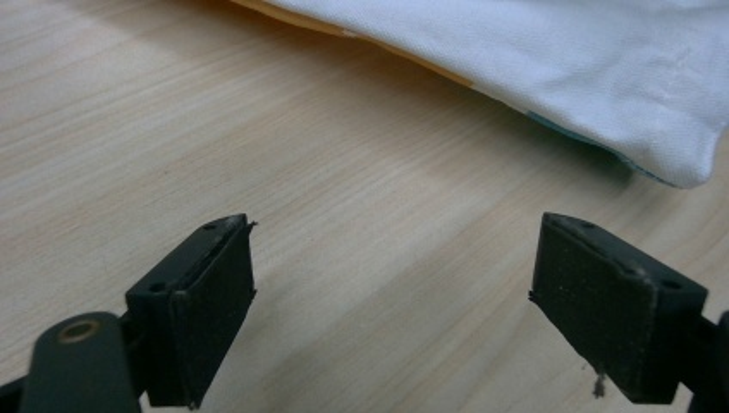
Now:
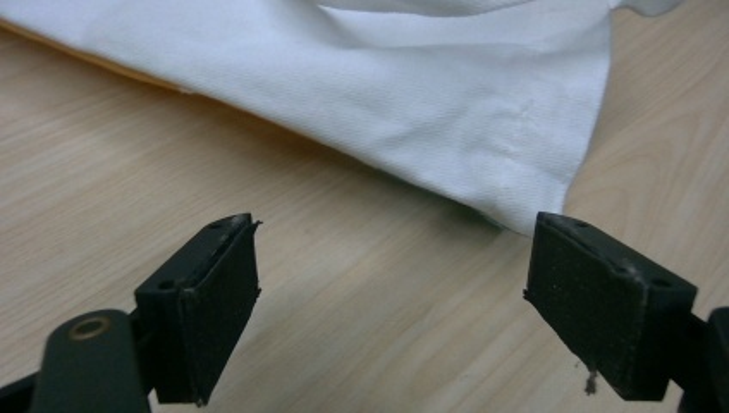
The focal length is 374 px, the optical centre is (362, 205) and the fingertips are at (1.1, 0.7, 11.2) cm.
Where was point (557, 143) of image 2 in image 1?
[714, 91]
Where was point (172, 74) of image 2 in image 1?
[340, 17]
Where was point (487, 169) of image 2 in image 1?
[641, 115]
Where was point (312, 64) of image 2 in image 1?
[474, 10]
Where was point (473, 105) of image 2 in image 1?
[627, 54]
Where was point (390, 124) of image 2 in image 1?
[549, 68]
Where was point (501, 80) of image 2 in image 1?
[655, 30]
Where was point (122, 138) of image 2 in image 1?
[268, 83]
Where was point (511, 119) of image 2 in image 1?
[666, 67]
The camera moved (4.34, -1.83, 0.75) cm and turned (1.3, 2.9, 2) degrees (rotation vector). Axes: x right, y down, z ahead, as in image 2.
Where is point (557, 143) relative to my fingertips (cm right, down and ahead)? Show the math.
In image 1: (714, 91)
Lens distortion: small
With the camera's turn undone = (714, 91) rotated by (-1.3, -2.9, -2) degrees = (674, 94)
Parallax in x = 674 − 557 = 117 px
Pixels from centre = 674 − 362 = 312 px
Depth = (focal length × move right − pixels from centre × move ahead) / parallax = (374 × 4.34 − 312 × 0.75) / 117 = (1623.16 − 234) / 117 = 1389.16 / 117 = 11.9 cm
Right of the camera = (x − centre x) × depth / focal length = (557 − 362) × 11.9 / 374 = 6.2 cm
Down from the camera = (y − centre y) × depth / focal length = (143 − 205) × 11.9 / 374 = -2.0 cm
Offset = (right, down, depth) − fingertips = (6.2, -2.0, 11.9) − (1.1, 0.7, 11.2) = (5.1, -2.7, 0.7) cm
Between the fingers? no
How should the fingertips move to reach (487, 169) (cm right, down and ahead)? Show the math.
In image 1: (641, 115)
Lens distortion: small
With the camera's turn undone = (641, 115) rotated by (-1.3, -2.9, -2) degrees = (608, 118)
Parallax in x = 608 − 487 = 121 px
Pixels from centre = 608 − 362 = 246 px
Depth = (focal length × move right − pixels from centre × move ahead) / parallax = (374 × 4.34 − 246 × 0.75) / 121 = (1623.16 − 184.5) / 121 = 1438.66 / 121 = 11.9 cm
Right of the camera = (x − centre x) × depth / focal length = (487 − 362) × 11.9 / 374 = 4.0 cm
Down from the camera = (y − centre y) × depth / focal length = (169 − 205) × 11.9 / 374 = -1.1 cm
Offset = (right, down, depth) − fingertips = (4.0, -1.1, 11.9) − (1.1, 0.7, 11.2) = (2.9, -1.8, 0.7) cm
Between the fingers? maybe
